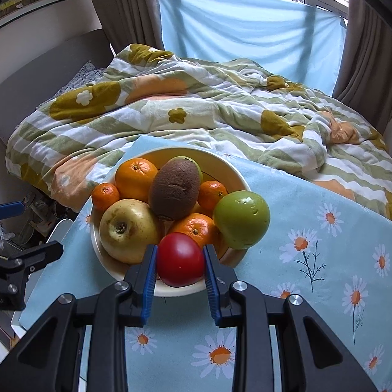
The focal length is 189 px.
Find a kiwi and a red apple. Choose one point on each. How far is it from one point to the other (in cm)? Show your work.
Kiwi: pixel (175, 189), depth ≈ 17.7 cm
Red apple: pixel (181, 259), depth ≈ 10.2 cm
Difference in the image plane ≈ 4.4 cm
Depth difference = 17.7 − 10.2 = 7.5 cm
Straight-line distance = √(difference in the image plane² + depth difference²) = √(4.4² + 7.5²) = 8.7 cm
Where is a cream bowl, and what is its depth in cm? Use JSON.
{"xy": [239, 174], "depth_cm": 22.6}
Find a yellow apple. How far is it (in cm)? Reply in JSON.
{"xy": [129, 229], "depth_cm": 17.3}
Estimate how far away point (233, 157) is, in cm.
29.4
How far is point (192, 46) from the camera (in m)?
1.051
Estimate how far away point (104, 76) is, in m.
0.758
